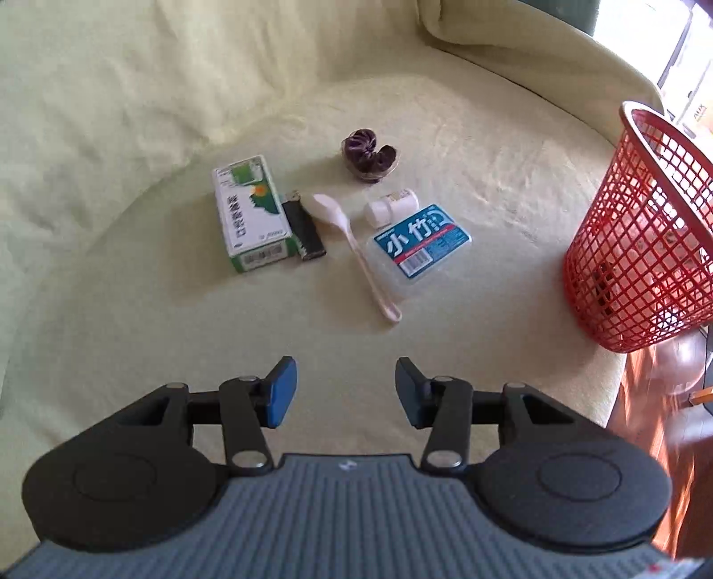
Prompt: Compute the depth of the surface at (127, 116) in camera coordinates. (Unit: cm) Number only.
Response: 21.6

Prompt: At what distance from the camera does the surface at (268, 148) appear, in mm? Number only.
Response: 360

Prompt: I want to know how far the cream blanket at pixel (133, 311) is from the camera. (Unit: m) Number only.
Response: 0.273

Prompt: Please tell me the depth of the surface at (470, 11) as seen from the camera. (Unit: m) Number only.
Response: 0.437

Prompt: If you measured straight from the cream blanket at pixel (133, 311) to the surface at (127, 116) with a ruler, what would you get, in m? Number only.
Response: 0.177

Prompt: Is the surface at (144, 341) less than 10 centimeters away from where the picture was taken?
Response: No.

